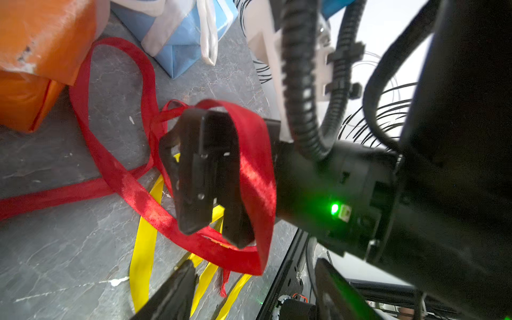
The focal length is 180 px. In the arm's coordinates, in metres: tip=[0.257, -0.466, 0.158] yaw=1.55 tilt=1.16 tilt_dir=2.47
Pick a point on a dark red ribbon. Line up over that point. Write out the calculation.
Dark red ribbon: at (118, 180)
Where the gripper would land: (132, 249)
Gap right in the picture ≈ -0.028 m
Gap up in the picture ≈ 0.058 m
Picture right, in the arm's axes = (cos(yaw), sin(yaw)) = (cos(1.55), sin(1.55)) = (0.021, 1.000)
Picture up, in the arm's axes = (-sin(yaw), cos(yaw)) = (-1.000, 0.021)
Move = gap right × picture right + gap up × picture up = -0.028 × (0.021, 1.000) + 0.058 × (-1.000, 0.021) = (-0.059, -0.027) m
New position = tip + move = (0.257, -0.466) + (-0.059, -0.027) = (0.198, -0.493) m
Distance to move = √((-0.059)² + (-0.027)²) = 0.065 m
Lined up already (within 0.02 m)? 0.065 ≥ 0.02, so no
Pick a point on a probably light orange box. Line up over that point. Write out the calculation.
Probably light orange box: at (50, 30)
Where the gripper would land: (132, 249)
Gap right in the picture ≈ -0.096 m
Gap up in the picture ≈ 0.115 m
Picture right, in the arm's axes = (cos(yaw), sin(yaw)) = (cos(1.55), sin(1.55)) = (0.021, 1.000)
Picture up, in the arm's axes = (-sin(yaw), cos(yaw)) = (-1.000, 0.021)
Move = gap right × picture right + gap up × picture up = -0.096 × (0.021, 1.000) + 0.115 × (-1.000, 0.021) = (-0.117, -0.094) m
New position = tip + move = (0.257, -0.466) + (-0.117, -0.094) = (0.140, -0.560) m
Distance to move = √((-0.117)² + (-0.094)²) = 0.150 m
Lined up already (within 0.02 m)? 0.150 ≥ 0.02, so no
